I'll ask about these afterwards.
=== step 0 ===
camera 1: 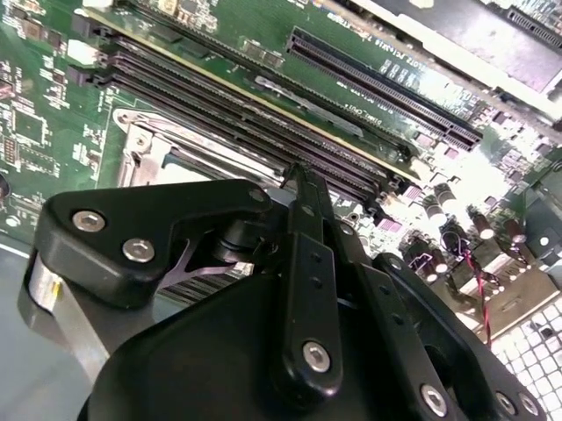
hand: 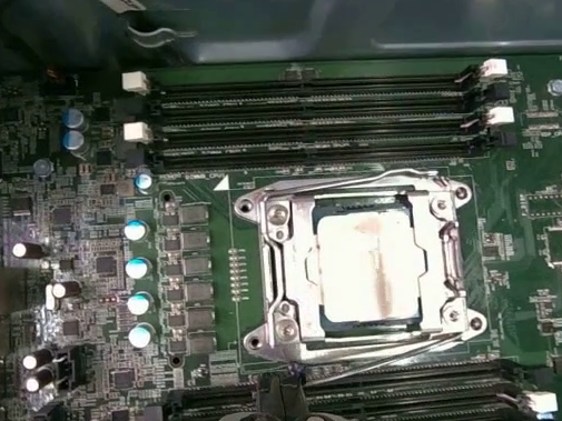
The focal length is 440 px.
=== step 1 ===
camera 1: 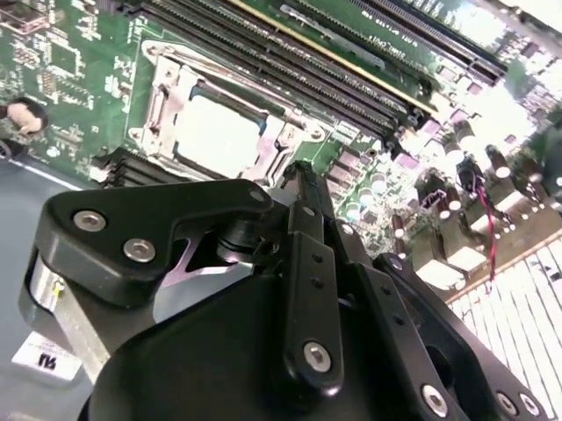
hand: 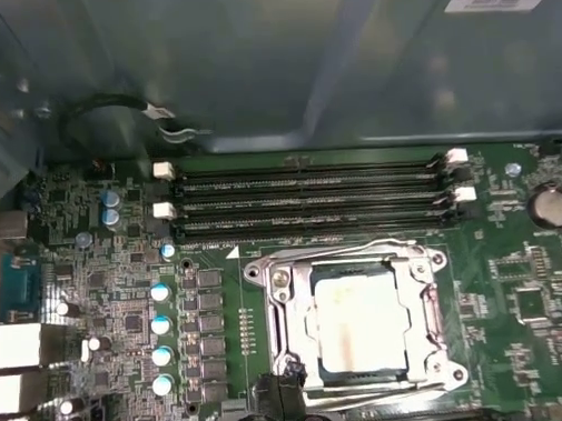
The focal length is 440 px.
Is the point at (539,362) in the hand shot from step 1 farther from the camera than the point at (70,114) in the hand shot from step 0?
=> Yes
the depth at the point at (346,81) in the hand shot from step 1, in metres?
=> 0.184 m
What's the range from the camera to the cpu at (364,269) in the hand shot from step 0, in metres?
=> 0.181 m
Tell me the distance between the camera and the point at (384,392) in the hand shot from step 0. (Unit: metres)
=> 0.181 m
